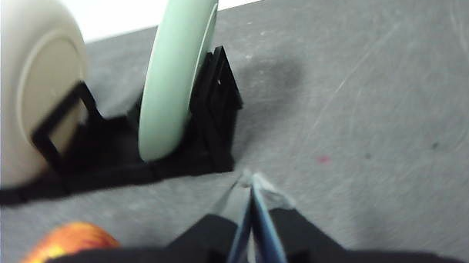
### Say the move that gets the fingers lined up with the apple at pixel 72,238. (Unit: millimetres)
113 mm to the left, 79 mm down.

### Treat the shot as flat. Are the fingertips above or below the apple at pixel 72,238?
Above.

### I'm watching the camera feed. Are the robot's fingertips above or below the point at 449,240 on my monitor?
Above.

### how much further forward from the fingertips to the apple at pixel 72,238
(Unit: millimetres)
61 mm.

